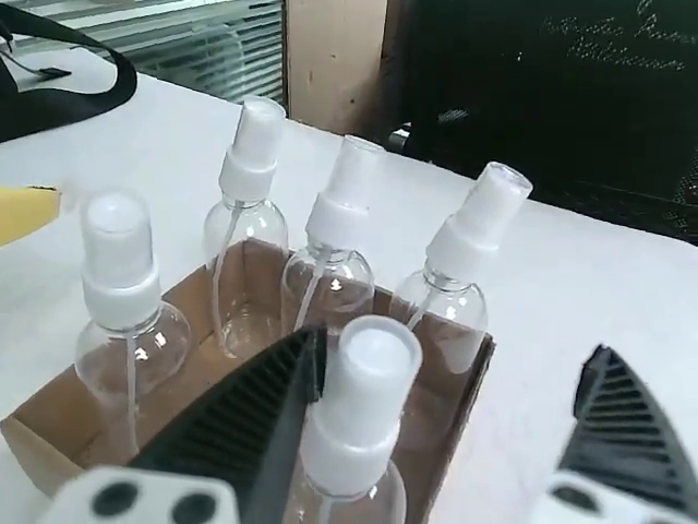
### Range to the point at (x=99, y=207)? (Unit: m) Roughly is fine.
Approximately 0.14 m.

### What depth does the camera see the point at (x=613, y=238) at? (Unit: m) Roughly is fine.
Approximately 0.46 m.

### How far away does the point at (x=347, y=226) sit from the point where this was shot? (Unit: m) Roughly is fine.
Approximately 0.20 m.

